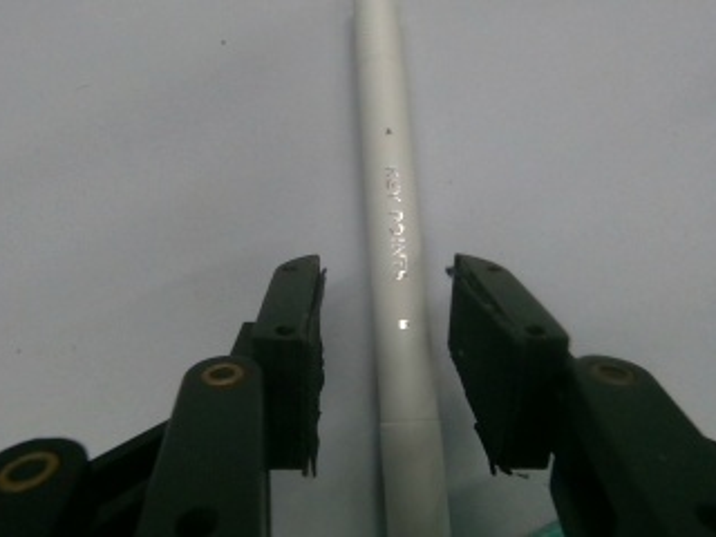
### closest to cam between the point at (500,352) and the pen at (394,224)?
The point at (500,352)

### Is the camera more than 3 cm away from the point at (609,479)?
Yes

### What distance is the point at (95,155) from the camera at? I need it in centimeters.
13.2 cm

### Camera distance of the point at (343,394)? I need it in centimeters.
11.4 cm

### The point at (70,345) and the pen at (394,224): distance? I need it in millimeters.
85 mm

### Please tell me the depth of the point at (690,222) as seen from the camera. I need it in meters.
0.128 m

